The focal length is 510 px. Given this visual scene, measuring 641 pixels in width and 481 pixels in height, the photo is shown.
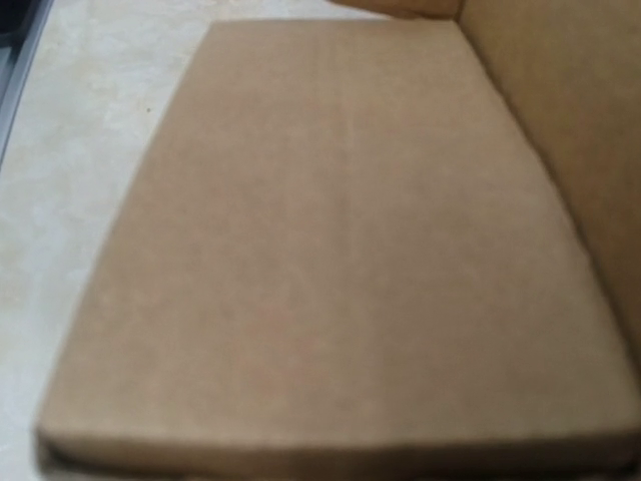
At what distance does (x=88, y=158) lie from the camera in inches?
10.10

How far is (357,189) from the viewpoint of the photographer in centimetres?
6.6

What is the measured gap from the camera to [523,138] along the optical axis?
75 millimetres

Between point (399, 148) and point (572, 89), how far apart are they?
0.088 feet

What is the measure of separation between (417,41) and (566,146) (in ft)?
0.17

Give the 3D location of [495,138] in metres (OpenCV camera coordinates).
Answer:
(0.028, -0.016, 0.076)

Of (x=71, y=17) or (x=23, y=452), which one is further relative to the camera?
(x=71, y=17)

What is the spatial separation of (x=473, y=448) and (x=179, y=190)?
0.05 meters

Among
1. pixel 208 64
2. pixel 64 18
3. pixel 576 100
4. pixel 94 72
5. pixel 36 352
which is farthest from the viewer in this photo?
pixel 64 18

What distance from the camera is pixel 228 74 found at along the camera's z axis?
0.09 m

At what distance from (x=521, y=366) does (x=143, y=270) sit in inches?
1.61

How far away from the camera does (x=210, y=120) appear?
0.08 m

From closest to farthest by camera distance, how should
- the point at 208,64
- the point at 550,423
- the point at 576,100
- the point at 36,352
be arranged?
the point at 550,423 → the point at 576,100 → the point at 208,64 → the point at 36,352

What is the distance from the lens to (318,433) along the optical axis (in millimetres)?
42

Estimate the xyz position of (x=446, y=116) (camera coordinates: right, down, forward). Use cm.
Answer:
(2.1, -2.0, 8.1)

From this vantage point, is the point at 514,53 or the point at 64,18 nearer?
the point at 514,53

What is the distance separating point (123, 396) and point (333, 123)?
51 millimetres

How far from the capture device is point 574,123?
0.06 metres

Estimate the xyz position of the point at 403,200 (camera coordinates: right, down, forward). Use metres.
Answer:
(0.011, -0.005, 0.064)

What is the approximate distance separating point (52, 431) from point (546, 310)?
0.164 ft

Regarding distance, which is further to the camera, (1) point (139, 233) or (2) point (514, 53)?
(2) point (514, 53)

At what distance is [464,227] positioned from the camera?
6.1cm

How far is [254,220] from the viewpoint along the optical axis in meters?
0.06
